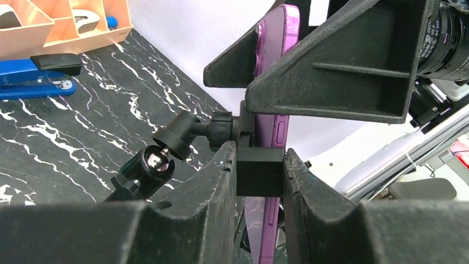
Which is it for the phone to reach the blue stapler: farther from the camera, or closer to it? farther
Right or left — which way should the gripper go to line up with the blue stapler? left
Compared to the blue stapler, is the phone more to the left or to the right in this photo? right
